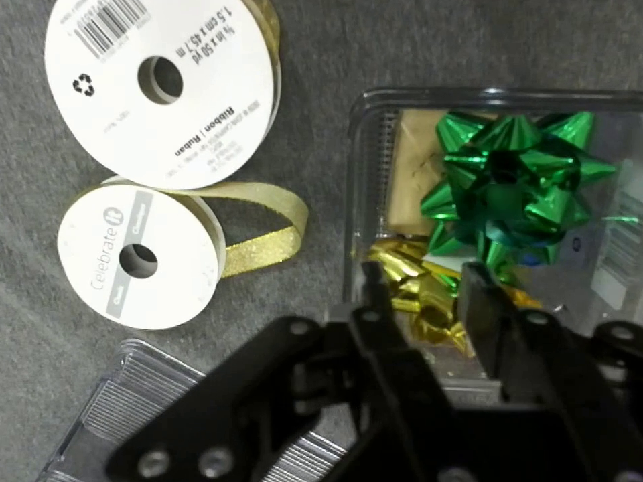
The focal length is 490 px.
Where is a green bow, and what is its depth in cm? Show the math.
Position in the image: (504, 205)
Opposite edges: (424, 198), (582, 198)
Apparent size = 582 - 424 = 158 px
Physical size ≈ 5.5 cm
Distance from the camera = focal length · physical size / apparent size = 490 · 5.5 / 158 = 17.1 cm
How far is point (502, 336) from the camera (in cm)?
13.4
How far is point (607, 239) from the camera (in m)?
0.180
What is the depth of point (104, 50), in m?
0.211
